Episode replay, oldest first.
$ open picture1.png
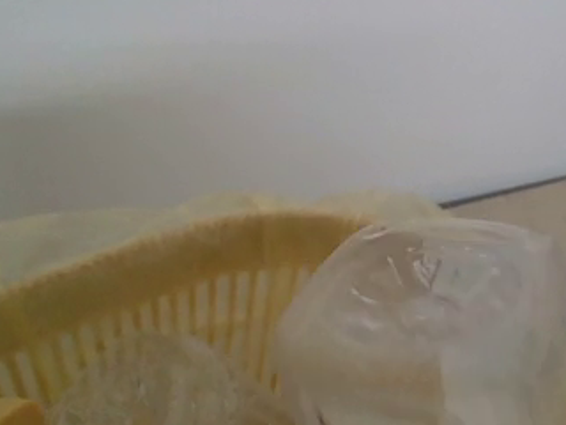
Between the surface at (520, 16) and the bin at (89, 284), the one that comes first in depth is the bin at (89, 284).
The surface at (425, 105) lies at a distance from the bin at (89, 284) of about 14.7 inches.
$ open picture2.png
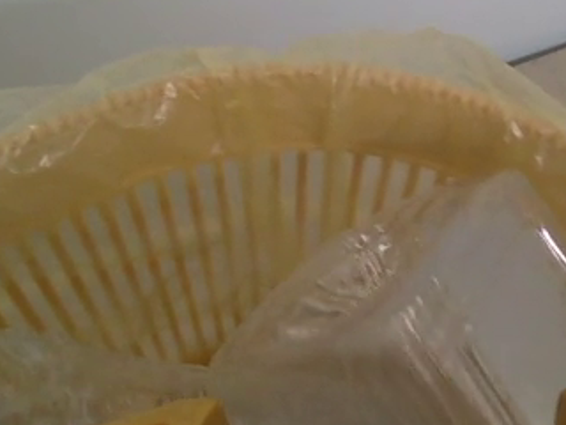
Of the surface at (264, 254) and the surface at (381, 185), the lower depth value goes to the surface at (381, 185).
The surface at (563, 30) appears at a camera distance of 22.0 inches.
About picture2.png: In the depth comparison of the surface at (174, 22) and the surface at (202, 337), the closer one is the surface at (202, 337).
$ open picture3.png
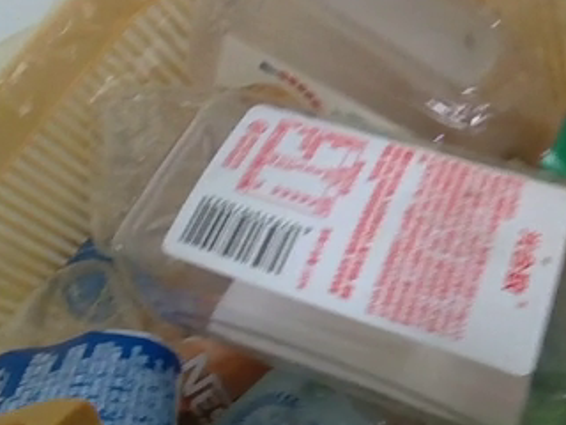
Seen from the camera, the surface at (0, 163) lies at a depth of 10.0 inches.
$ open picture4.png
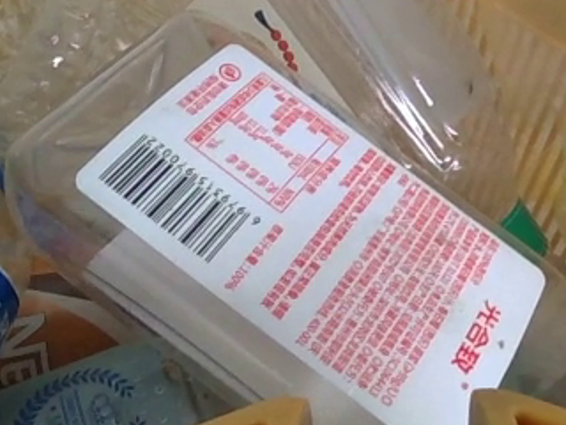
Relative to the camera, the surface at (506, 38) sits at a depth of 7.5 inches.
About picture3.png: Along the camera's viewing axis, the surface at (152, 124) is 8.6 inches out.
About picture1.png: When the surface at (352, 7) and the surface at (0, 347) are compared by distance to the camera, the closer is the surface at (0, 347).
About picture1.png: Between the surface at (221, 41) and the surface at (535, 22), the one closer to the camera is the surface at (221, 41).
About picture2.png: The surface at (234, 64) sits 5.5 inches from the camera.
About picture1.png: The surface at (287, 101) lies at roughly 18.6 inches from the camera.
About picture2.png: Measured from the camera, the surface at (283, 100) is 5.7 inches away.
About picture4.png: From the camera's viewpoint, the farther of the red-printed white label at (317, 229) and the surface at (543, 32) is the surface at (543, 32).
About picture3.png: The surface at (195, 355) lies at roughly 9.0 inches from the camera.
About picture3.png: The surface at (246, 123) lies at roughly 7.5 inches from the camera.
